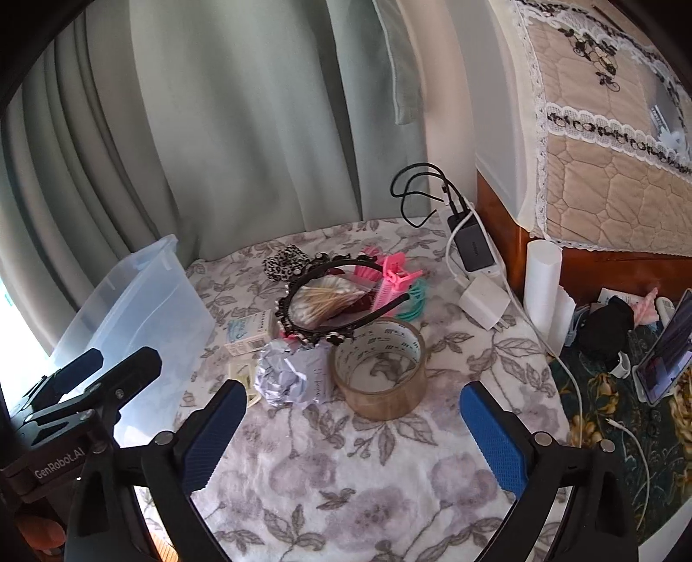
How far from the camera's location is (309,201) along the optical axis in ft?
1.491

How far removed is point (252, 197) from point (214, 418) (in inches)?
18.61

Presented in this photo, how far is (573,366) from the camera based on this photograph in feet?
0.869

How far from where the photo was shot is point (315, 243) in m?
0.500

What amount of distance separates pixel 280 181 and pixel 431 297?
34.1cm

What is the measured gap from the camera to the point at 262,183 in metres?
0.443

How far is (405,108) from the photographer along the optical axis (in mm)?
285

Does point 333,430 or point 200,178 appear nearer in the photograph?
point 333,430

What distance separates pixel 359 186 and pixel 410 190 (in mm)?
94

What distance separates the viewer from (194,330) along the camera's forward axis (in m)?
0.352

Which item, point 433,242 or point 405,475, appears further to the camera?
point 433,242

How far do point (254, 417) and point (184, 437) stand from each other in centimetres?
22.5

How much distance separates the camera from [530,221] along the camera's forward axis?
0.798ft

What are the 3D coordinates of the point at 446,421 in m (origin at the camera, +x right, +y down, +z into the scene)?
(0.088, 0.107, 0.216)

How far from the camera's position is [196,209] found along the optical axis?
18.70 inches

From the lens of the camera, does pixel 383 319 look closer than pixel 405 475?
No

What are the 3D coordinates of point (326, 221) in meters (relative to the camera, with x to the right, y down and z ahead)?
(-0.045, -0.159, 0.494)

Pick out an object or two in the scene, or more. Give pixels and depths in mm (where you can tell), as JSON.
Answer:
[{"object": "black beaded headband", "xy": [285, 305], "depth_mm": 293}, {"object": "white cylinder", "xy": [543, 286], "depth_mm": 229}, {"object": "phone", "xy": [665, 354]}, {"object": "white adapter", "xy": [484, 302], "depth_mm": 265}, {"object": "tape roll", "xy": [381, 366], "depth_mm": 276}]
